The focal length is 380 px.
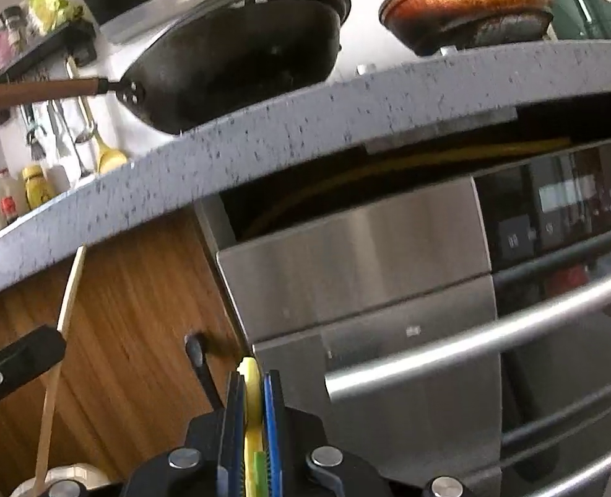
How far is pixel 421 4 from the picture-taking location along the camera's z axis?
0.44 meters

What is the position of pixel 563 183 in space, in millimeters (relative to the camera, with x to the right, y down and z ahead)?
(215, -60, 261)

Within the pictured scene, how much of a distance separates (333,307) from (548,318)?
16.5 centimetres

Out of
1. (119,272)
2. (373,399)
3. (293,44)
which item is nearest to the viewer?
(119,272)

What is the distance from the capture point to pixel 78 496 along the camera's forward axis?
0.175ft

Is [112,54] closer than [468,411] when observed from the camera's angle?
No

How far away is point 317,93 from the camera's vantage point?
220 mm

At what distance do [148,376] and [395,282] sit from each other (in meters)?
0.22

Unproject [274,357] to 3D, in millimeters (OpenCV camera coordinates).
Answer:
(-23, 84, 285)

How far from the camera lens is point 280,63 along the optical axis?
43.6 centimetres

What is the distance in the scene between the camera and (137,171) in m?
0.23

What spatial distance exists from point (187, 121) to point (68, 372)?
13.55 inches

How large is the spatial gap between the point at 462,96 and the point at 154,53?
0.34 meters

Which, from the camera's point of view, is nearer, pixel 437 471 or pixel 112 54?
pixel 437 471

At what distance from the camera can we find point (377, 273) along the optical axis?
0.897ft

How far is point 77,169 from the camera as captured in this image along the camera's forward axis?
0.78 metres

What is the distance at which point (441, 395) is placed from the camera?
29.5cm

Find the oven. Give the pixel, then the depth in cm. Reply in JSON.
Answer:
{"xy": [379, 270], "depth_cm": 27.3}
